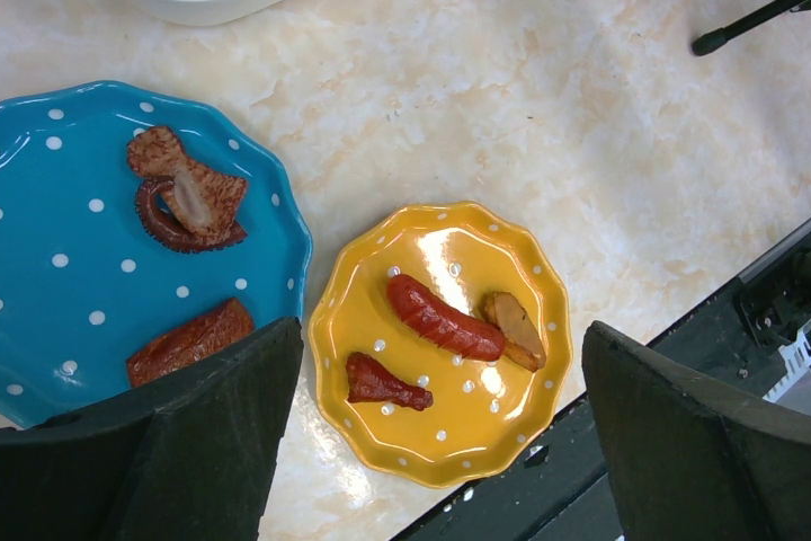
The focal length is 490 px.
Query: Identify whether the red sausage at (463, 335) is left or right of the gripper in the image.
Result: right
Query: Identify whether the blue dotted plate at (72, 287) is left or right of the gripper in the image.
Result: left
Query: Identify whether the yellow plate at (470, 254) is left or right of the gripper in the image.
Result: right
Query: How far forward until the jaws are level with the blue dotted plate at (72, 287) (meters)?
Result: roughly 0.085 meters
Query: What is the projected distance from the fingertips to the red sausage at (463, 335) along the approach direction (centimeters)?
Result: roughly 9.5 centimeters
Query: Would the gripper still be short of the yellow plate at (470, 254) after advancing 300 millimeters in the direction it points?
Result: no
